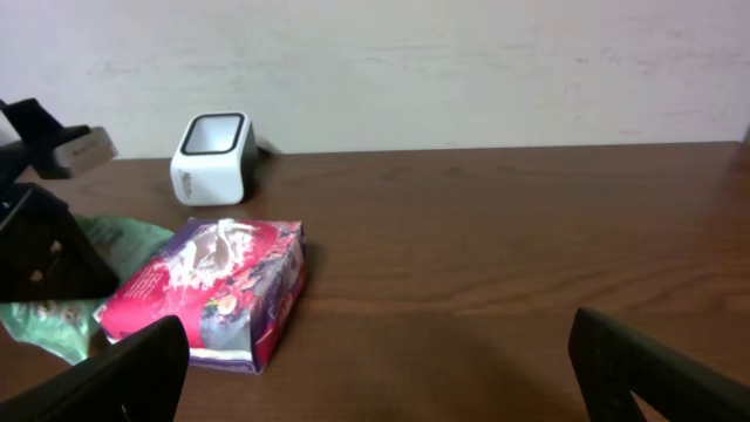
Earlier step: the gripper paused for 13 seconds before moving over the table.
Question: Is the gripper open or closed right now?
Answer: Open

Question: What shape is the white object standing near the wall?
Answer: Boxy with rounded corners

Question: How far forward along the tool axis does the green pack at (59, 311) sit relative to the gripper's fingertips? Round it. Tell me briefly.
Answer: Roughly 14 cm ahead of the tips.

Question: Moving forward 20 cm along where it's aimed, does the hand stay short of the spot at (213, 155)? Answer yes or no.
Answer: yes

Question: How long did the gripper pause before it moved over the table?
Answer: It paused for 13 seconds.

Question: remaining TCP advance to the spot at (211, 292)? Round it. Answer in a sentence.
Answer: I'd say 15 cm.

Question: Does reaching the green pack at (59, 311) mean moving the hand left or right? Tell me briefly.
Answer: Looks like left.

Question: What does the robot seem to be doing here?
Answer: Possibly handling items on a table

